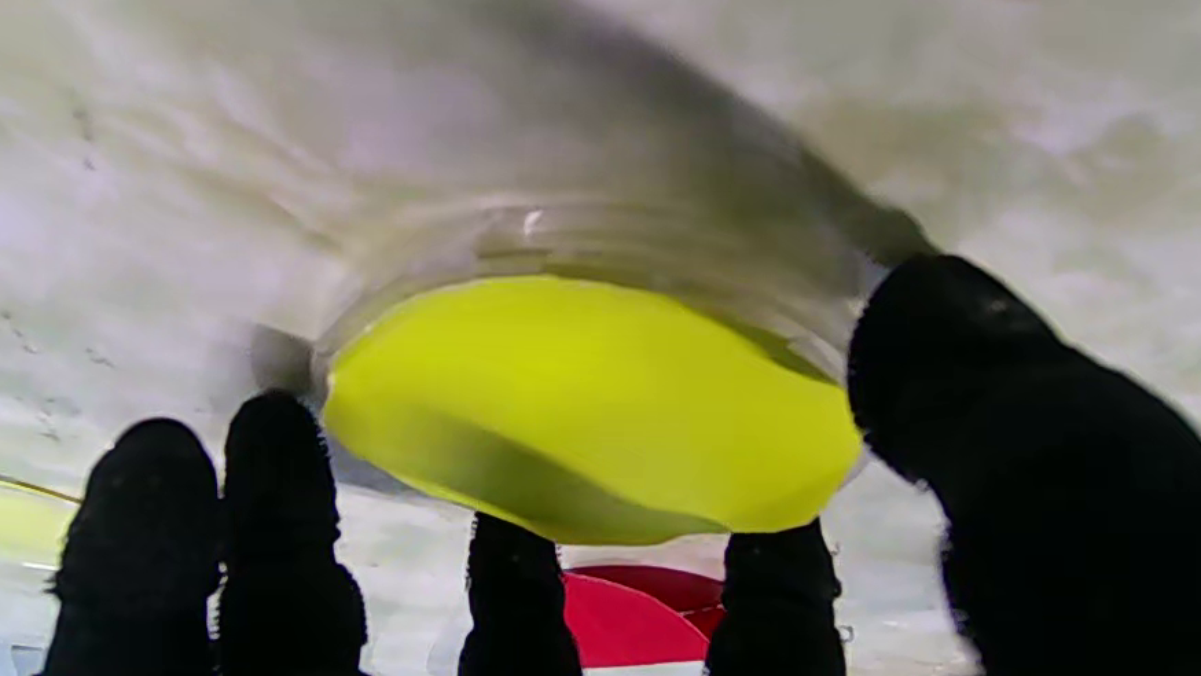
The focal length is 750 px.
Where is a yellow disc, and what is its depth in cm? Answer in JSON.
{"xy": [559, 400], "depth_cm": 10.3}
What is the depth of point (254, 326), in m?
0.122
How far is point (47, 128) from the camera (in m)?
0.088
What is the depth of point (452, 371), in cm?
10.2
